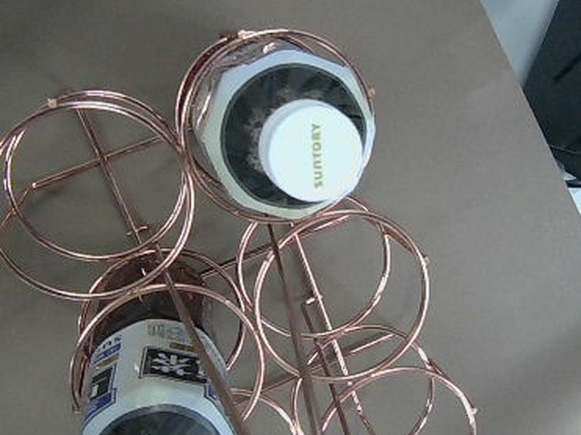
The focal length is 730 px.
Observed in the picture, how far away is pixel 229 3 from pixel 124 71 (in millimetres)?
70

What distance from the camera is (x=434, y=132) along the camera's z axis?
0.46 meters

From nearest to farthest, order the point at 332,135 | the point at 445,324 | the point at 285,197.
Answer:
the point at 332,135
the point at 285,197
the point at 445,324

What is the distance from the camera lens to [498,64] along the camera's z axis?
1.487ft

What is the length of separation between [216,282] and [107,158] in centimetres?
9.9

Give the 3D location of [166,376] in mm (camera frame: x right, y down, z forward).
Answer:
(-52, 67, 313)

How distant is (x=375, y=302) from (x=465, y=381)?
9.4 centimetres

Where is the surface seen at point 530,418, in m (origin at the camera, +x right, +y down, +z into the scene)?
(0.172, 0.145, 0.520)

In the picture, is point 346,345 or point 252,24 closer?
point 252,24

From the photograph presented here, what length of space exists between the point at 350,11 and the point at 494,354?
9.95 inches

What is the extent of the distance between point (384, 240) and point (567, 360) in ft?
0.56

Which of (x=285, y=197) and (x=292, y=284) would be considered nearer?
(x=285, y=197)

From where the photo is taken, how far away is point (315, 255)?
45.8cm

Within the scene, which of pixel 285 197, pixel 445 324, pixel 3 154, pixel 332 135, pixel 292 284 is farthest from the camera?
pixel 445 324

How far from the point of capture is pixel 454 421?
1.667ft

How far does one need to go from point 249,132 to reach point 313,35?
166mm

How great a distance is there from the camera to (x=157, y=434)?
290 mm

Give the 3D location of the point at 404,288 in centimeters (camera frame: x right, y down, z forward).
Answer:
(7.5, 4.7, 47.6)

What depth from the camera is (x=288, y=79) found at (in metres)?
0.28

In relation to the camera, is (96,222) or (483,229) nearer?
(96,222)

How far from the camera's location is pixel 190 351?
0.34 meters

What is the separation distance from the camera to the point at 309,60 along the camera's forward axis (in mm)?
281

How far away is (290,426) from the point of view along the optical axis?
48.1cm
